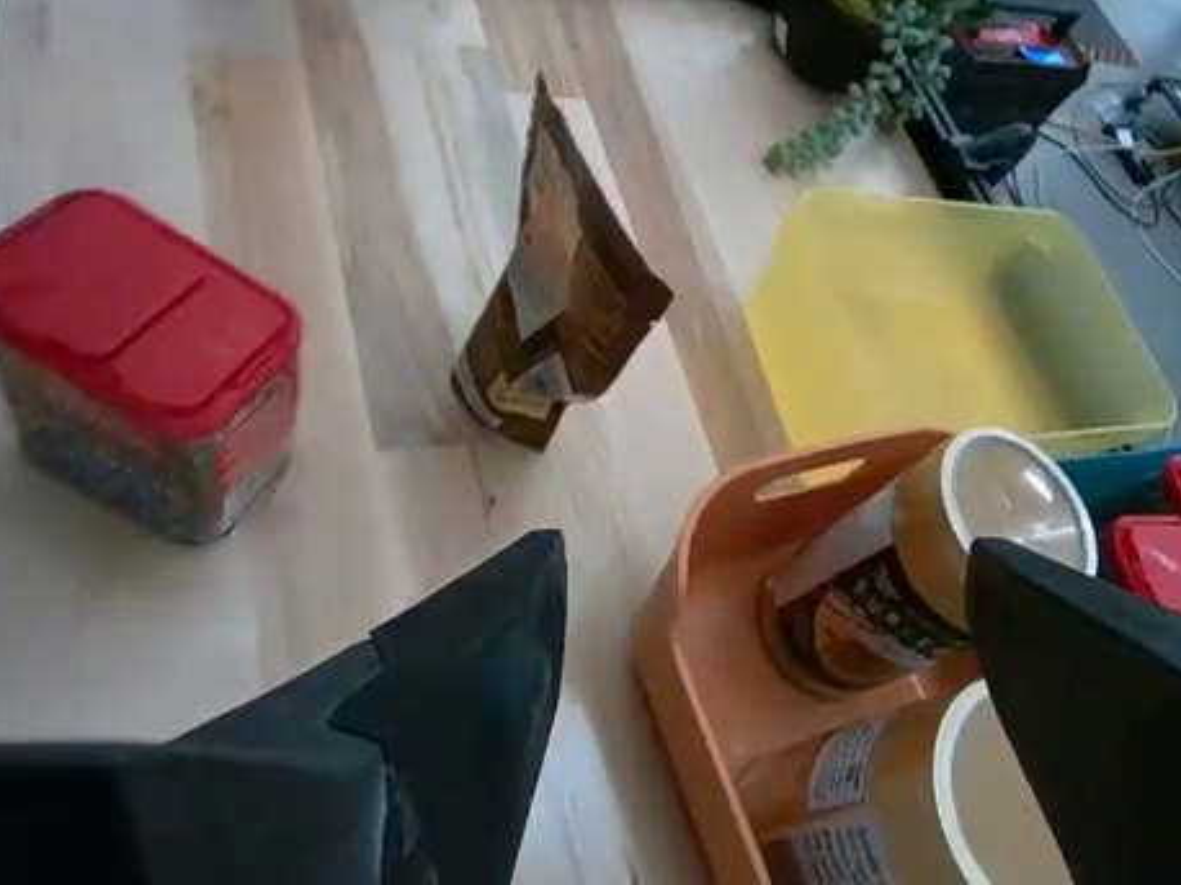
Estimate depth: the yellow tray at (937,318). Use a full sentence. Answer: The range from the camera to the yellow tray at (937,318) is 46.5 cm.
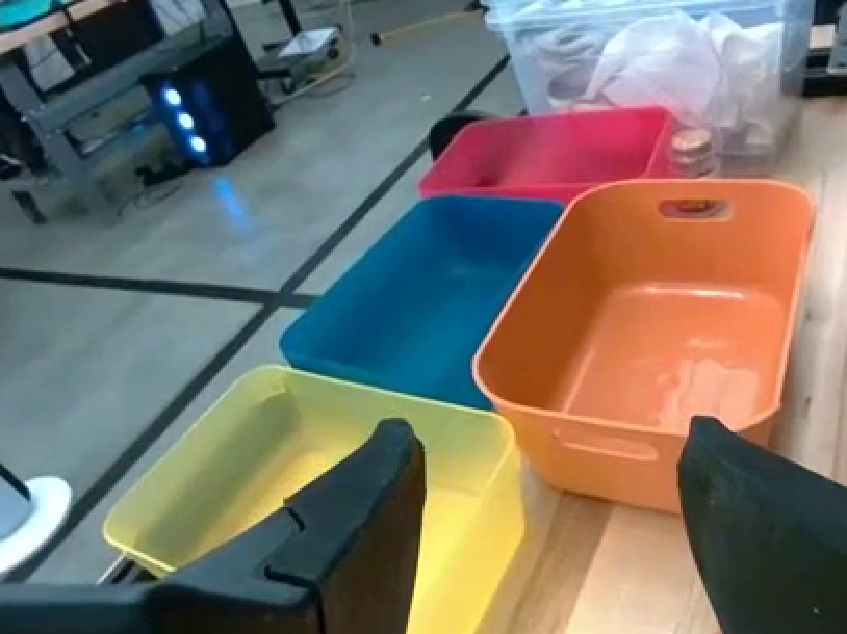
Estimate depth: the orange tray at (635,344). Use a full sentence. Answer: The range from the camera to the orange tray at (635,344) is 43.8 cm.
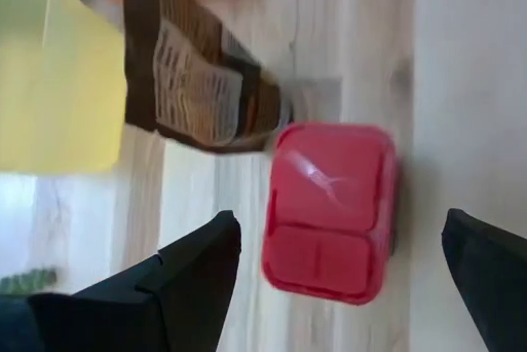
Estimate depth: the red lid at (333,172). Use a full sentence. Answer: The range from the camera to the red lid at (333,172) is 12.4 cm.
